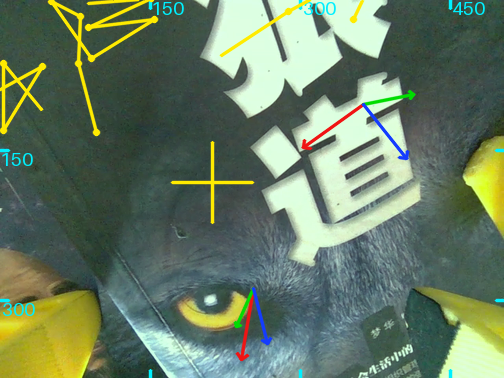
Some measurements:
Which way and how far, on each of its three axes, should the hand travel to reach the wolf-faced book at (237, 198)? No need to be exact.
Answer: left by 0 centimeters, up by 3 centimeters, forward by 1 centimeter
